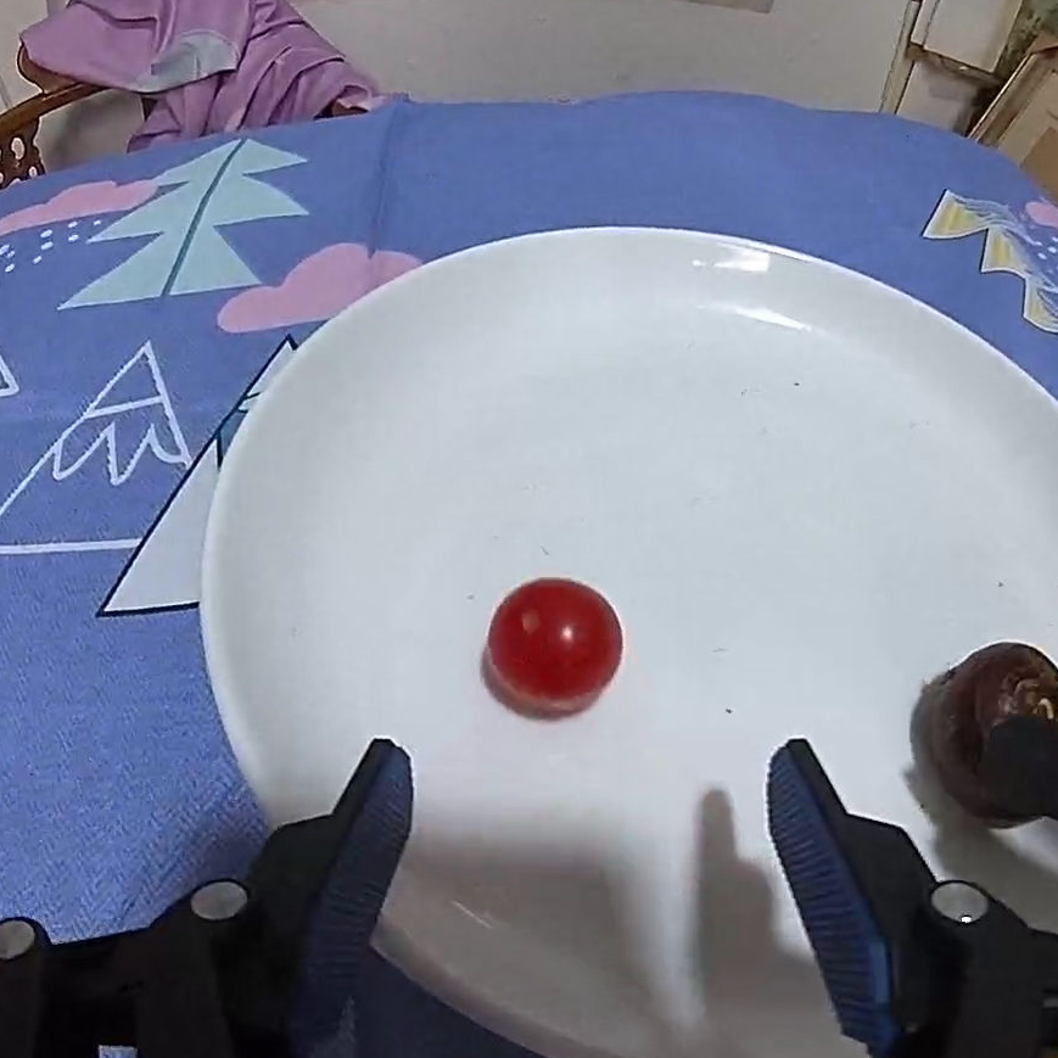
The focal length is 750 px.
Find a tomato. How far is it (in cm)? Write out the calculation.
Position in the image: (554, 647)
Edges: (538, 717), (569, 580)
Span in the image = sqrt((569 - 538)**2 + (717 - 580)**2) = 140 px
Real span ~ 2.9 cm
Distance = focal length * real span / span in the image = 750 * 2.9 / 140 = 15.5 cm
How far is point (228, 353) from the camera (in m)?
0.228
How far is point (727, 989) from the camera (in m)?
0.122
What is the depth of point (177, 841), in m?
0.139
